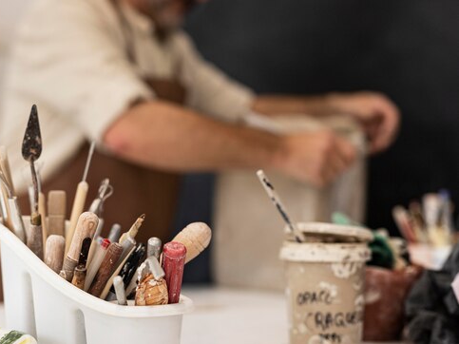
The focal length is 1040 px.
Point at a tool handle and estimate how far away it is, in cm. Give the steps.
Location: (77, 210)
Edges: (66, 250), (85, 181)
Apparent size = sqrt((85 - 66)^2 + (250 - 181)^2) = 72 px
True size ≈ 7.0 cm
Distance = focal length * true size / apparent size = 1040 * 7.0 / 72 = 101.1 cm
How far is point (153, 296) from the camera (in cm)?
92.8
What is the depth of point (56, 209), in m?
1.030
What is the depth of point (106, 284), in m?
0.965
